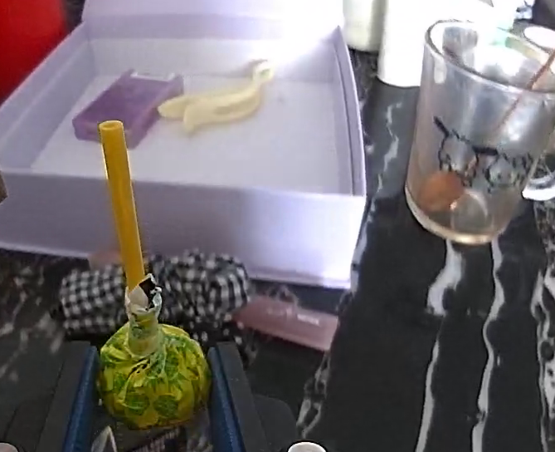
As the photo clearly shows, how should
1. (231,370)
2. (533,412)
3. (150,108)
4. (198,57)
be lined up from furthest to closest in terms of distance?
(198,57) > (150,108) > (533,412) > (231,370)

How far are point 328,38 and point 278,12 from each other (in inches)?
1.80

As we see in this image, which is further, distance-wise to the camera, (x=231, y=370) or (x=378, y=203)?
(x=378, y=203)

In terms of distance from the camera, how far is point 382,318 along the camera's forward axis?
255mm

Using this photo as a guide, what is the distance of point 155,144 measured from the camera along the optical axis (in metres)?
0.349

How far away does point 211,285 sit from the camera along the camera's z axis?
212 mm

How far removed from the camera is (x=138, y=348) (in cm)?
10.4

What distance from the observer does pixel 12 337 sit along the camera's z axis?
8.96 inches

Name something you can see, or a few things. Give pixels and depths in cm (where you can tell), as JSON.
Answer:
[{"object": "checkered cloth", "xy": [172, 287]}, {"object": "glass mug", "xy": [479, 145]}, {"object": "lollipop", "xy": [154, 380], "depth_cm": 10.2}, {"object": "open gift box", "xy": [314, 120], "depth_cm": 37.9}]

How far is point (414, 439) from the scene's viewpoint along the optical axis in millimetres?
207

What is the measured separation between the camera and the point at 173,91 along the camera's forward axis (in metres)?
0.388

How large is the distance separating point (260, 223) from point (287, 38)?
0.217 m

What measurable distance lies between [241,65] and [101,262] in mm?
233

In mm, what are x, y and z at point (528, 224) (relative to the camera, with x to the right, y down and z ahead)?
(170, 0, 315)

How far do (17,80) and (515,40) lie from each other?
1.192ft

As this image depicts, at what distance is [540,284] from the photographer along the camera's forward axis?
27.7cm

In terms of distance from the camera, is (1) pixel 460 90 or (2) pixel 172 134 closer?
(1) pixel 460 90

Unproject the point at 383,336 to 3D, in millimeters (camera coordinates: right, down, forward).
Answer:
(54, 54, 247)
